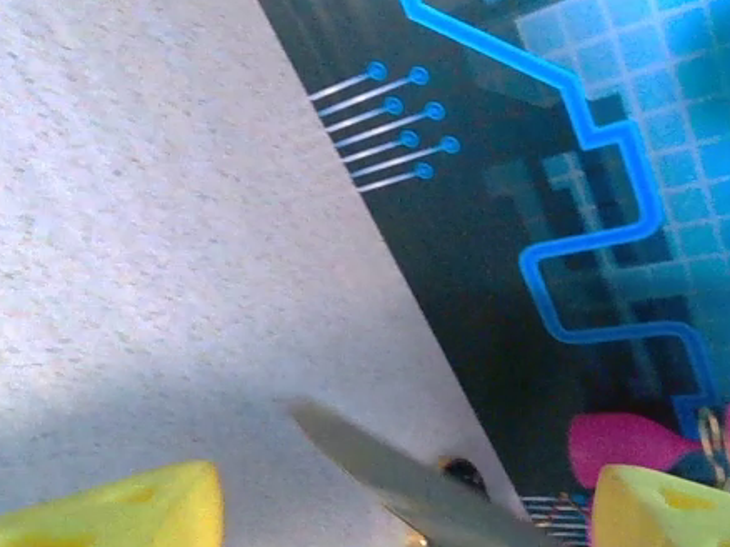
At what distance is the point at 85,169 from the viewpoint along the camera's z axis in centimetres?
46.4

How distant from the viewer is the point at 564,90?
1.825ft

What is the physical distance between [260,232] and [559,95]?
292mm

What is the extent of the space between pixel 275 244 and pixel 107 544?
0.535m

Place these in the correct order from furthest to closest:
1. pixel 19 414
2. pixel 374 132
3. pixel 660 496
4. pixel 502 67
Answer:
pixel 374 132
pixel 502 67
pixel 19 414
pixel 660 496

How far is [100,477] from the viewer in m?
0.441

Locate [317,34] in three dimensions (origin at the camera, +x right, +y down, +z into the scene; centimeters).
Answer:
(-4.6, -23.3, 62.9)

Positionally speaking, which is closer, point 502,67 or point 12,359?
point 12,359

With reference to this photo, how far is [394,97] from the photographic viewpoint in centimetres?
63.2

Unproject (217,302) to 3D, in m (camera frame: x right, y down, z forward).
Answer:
(-0.120, 0.024, 0.539)

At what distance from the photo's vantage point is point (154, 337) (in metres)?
0.487

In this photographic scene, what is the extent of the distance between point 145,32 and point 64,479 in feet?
1.111

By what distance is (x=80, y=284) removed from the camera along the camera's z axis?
1.474ft

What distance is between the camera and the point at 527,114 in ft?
1.911

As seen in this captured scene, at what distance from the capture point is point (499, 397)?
2.643ft

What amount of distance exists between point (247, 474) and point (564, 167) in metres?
0.390

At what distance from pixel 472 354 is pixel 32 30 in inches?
21.91

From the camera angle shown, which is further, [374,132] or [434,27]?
[374,132]

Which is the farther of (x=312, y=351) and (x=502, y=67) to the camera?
(x=312, y=351)

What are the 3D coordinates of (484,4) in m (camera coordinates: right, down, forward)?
(0.102, -0.230, 0.544)

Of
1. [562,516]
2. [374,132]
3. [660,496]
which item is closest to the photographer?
[660,496]

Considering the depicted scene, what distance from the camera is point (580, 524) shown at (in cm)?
88.1

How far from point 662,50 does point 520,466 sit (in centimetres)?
56.7
